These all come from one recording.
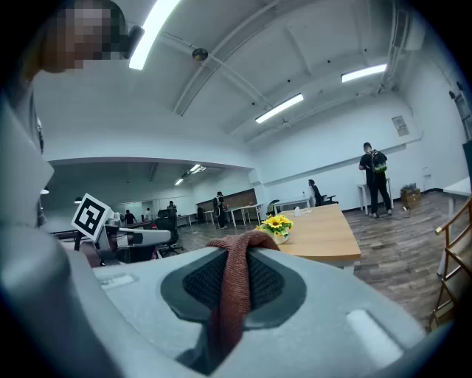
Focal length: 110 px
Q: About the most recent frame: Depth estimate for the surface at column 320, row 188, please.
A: 2.9 m
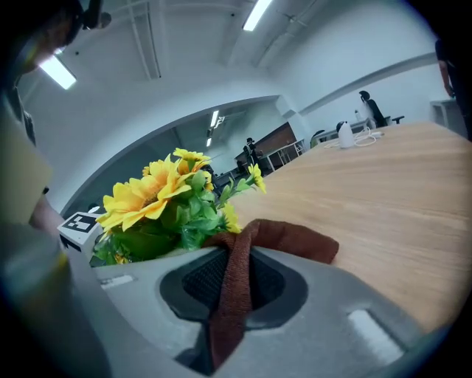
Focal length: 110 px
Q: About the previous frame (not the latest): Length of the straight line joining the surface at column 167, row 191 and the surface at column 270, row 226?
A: 6.4 m
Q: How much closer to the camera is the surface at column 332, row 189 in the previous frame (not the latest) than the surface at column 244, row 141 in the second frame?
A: 2.6 m
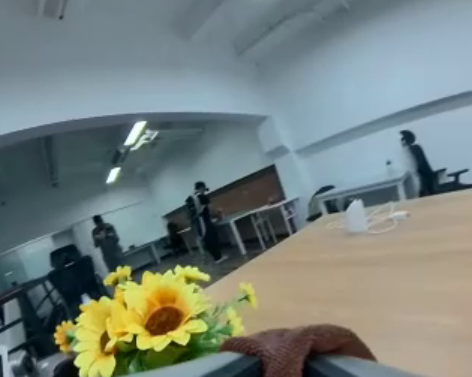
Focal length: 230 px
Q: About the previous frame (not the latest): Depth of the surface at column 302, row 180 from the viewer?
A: 0.3 m
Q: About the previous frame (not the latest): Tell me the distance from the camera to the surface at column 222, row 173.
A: 5.8 m
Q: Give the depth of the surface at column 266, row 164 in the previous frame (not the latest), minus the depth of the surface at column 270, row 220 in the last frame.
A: 0.6 m
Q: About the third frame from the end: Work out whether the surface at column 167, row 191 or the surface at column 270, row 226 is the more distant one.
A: The surface at column 167, row 191
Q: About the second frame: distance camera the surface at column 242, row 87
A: 2.0 m
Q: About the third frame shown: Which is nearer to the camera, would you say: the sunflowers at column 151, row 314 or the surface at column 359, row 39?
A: The sunflowers at column 151, row 314
